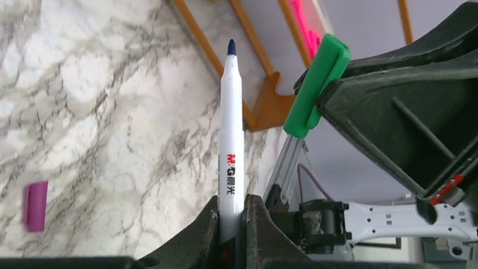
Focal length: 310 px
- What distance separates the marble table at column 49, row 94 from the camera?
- That's 28.1 centimetres.
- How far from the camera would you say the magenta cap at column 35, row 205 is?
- Looks like 24.9 centimetres.
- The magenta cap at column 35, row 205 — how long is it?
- around 4.0 centimetres
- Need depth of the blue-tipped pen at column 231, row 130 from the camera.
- 11.9 centimetres.
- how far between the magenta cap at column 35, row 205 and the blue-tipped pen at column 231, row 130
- Roughly 21.5 centimetres.
